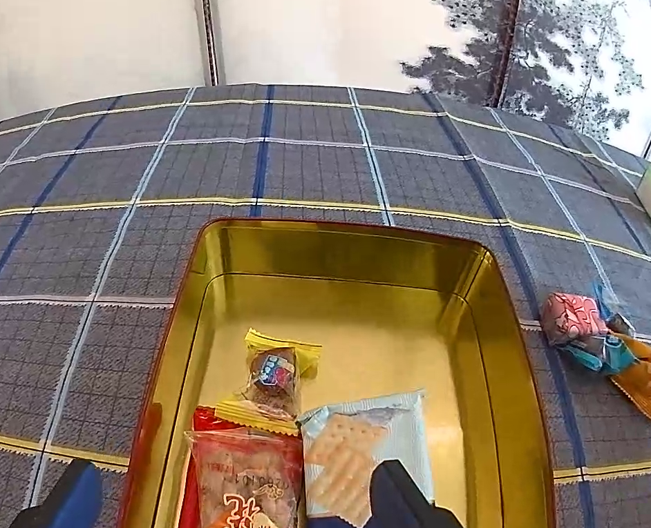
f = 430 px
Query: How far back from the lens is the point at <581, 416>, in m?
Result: Roughly 0.227 metres.
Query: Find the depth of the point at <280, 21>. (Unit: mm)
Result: Roughly 617 millimetres.
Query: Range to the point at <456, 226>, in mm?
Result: Roughly 344 millimetres.
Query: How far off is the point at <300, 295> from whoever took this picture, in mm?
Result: Roughly 268 millimetres.
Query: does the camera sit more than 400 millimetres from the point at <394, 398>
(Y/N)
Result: N.
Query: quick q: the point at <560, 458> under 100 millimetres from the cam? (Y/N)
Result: N.
